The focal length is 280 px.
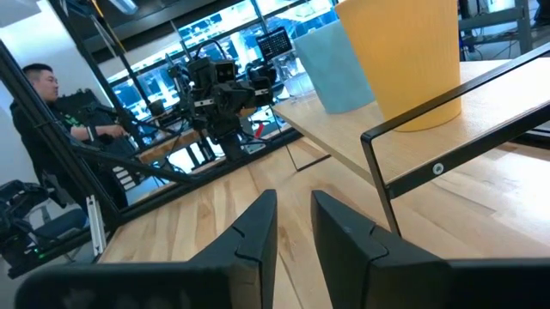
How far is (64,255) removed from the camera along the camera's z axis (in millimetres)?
729

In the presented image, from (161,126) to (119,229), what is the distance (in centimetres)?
146.3

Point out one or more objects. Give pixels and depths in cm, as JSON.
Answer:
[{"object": "table", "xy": [185, 227], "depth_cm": 57.4}, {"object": "yellow-orange cup", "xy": [403, 60], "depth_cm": 19.0}]

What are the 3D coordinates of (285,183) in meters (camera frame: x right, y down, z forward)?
(0.024, 0.060, 0.574)

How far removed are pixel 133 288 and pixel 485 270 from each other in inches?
1.75

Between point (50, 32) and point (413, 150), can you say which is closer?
point (413, 150)

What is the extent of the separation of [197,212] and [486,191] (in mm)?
518

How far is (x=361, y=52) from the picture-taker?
211mm

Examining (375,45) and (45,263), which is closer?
(375,45)

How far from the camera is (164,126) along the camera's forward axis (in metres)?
2.05

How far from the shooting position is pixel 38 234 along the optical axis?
2.445ft

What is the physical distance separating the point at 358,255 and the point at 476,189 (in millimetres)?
365

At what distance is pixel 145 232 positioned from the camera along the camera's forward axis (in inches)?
24.92

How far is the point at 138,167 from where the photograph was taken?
709mm

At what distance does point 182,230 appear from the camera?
0.57 m

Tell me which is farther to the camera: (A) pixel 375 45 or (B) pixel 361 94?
(B) pixel 361 94

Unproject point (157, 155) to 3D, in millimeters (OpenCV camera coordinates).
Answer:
(-714, 13, 1716)

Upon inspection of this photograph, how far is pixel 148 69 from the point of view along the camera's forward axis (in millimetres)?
4646
